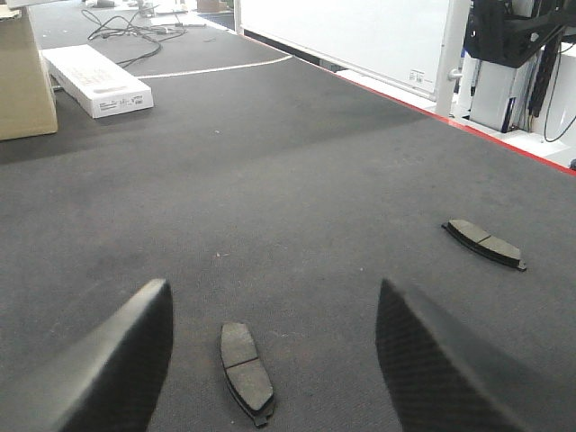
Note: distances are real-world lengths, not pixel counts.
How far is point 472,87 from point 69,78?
4.546ft

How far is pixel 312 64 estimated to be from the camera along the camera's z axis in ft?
4.67

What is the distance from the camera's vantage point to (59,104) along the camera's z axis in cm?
107.4

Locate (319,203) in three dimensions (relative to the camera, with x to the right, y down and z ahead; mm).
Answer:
(65, 11, 677)

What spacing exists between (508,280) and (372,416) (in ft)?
0.84

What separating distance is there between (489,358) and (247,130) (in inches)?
34.33

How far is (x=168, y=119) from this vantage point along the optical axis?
994 millimetres

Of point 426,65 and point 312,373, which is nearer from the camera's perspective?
point 312,373

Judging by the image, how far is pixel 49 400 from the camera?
0.235 ft

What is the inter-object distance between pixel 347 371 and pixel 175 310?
0.19 m

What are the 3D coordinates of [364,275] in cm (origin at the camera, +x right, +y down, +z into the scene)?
(10.6, 9.5, 53.3)

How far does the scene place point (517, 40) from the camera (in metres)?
1.45

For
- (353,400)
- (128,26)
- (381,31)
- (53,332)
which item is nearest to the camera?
(353,400)

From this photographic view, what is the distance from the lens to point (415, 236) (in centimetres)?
60.2

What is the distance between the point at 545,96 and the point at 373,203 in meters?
1.22

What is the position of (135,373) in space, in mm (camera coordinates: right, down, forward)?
(-31, 39, 98)

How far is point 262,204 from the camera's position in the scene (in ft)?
2.21

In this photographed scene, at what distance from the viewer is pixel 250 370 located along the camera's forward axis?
0.40 m

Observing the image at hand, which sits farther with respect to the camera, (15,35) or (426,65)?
(426,65)

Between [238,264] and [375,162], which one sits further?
[375,162]

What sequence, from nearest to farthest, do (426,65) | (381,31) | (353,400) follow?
(353,400), (426,65), (381,31)

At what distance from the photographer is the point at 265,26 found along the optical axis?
1.75 metres

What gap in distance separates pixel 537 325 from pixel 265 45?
56.22 inches
